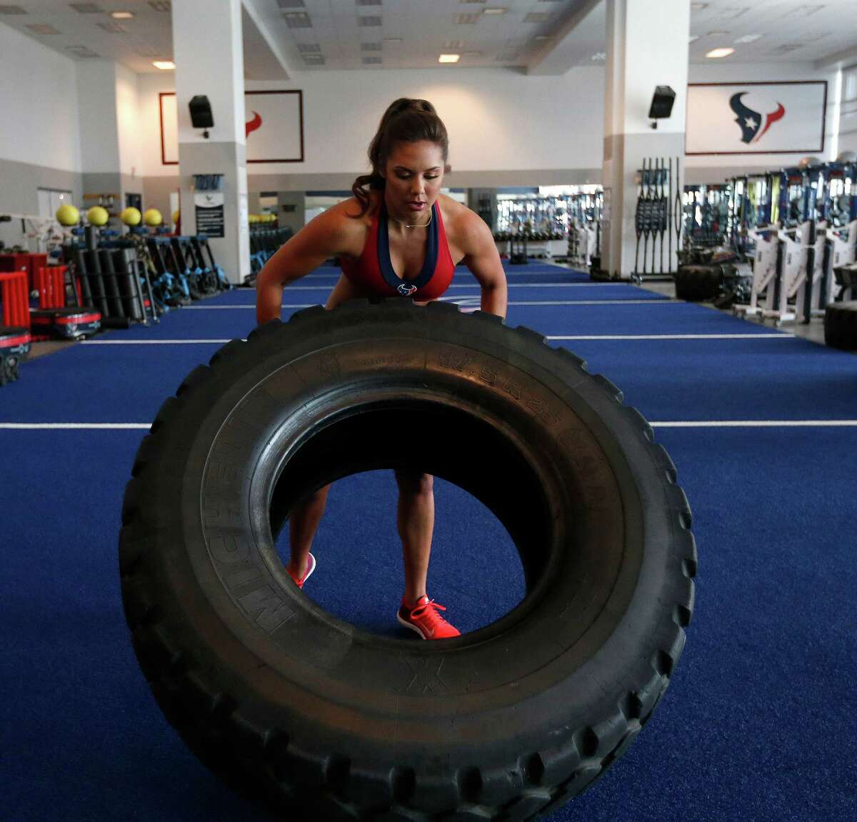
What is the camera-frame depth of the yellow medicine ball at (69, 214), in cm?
1056.2
